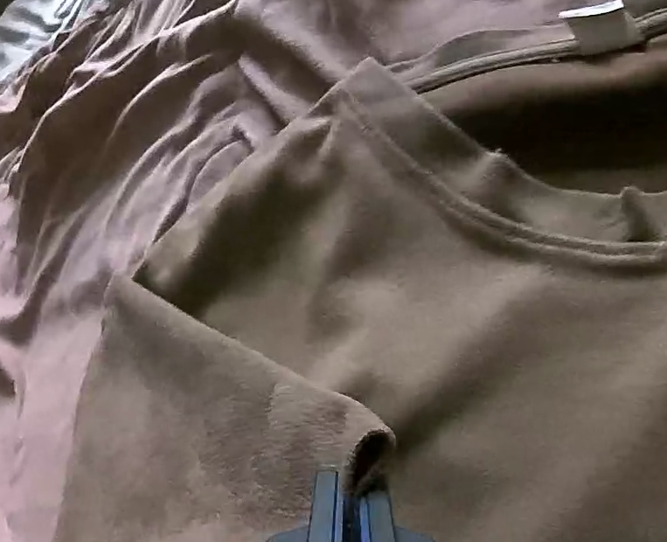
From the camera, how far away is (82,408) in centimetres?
23.2

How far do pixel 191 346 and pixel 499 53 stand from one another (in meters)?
0.157

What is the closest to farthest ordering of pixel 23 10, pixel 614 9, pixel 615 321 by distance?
pixel 615 321
pixel 614 9
pixel 23 10

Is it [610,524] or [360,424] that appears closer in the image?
[610,524]

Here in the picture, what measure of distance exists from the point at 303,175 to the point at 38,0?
92.6 cm

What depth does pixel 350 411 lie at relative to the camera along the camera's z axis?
0.145 metres

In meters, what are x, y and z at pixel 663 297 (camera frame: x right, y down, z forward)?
(0.082, 0.004, 0.119)

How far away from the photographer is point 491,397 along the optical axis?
132 millimetres

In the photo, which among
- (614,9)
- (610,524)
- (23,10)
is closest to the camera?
(610,524)

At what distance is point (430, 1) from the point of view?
0.736 feet

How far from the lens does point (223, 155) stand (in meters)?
0.266

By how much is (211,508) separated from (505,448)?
9.6 cm

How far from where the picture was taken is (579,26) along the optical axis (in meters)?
0.166

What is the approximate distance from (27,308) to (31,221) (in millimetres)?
82

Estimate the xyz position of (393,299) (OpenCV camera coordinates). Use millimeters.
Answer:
(18, 9, 166)

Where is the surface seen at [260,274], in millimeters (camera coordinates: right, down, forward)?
(-28, 1, 210)

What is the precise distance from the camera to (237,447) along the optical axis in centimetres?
16.6

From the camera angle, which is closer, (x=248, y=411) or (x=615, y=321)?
(x=615, y=321)

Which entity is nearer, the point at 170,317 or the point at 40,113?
the point at 170,317

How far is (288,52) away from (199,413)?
6.85 inches

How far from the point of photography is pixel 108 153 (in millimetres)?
357

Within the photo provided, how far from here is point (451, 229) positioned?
16.7 cm

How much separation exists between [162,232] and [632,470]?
243 mm
